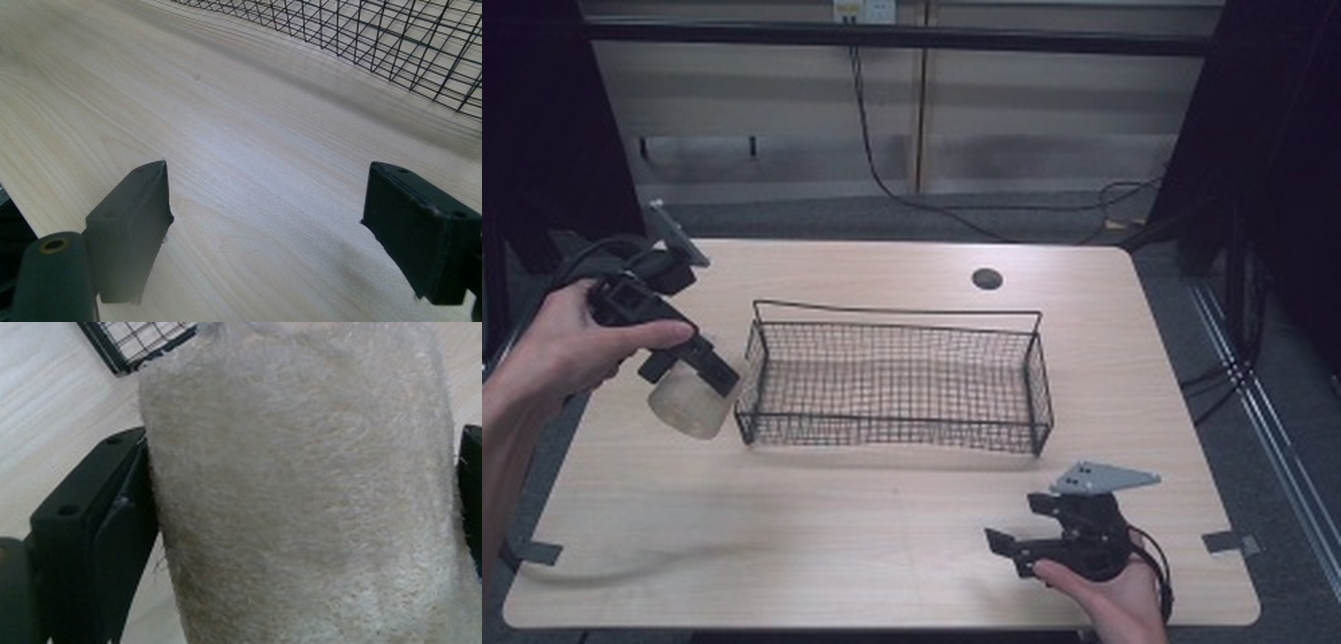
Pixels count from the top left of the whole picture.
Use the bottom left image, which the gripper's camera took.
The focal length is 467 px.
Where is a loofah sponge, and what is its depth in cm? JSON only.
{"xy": [313, 514], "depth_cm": 7.6}
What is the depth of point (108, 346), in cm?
26.5
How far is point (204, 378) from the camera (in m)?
0.077
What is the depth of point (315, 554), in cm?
7.6
